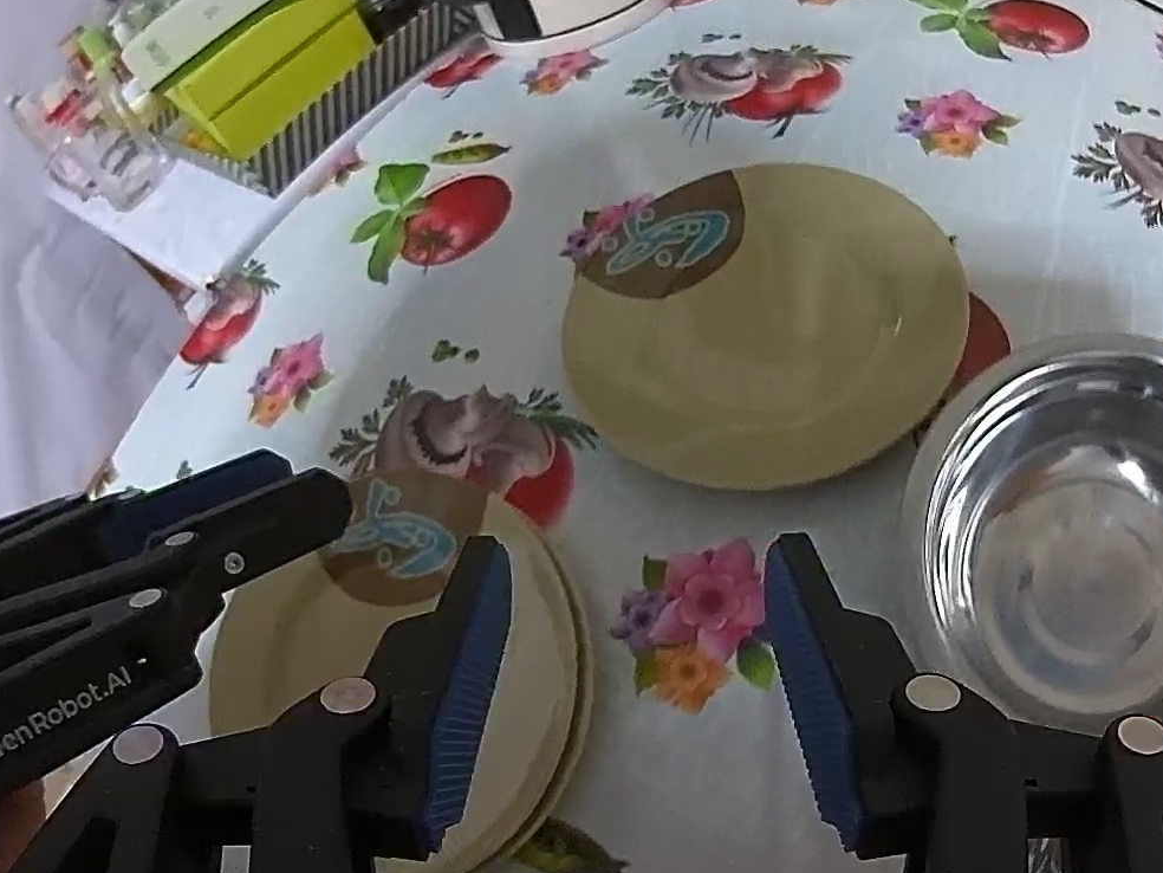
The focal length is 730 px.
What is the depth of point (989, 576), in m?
0.19
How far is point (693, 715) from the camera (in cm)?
19.7
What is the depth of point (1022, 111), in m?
0.30
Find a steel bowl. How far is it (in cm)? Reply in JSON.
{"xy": [1106, 568], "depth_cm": 17.8}
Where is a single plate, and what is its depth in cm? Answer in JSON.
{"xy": [764, 331], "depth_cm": 26.4}
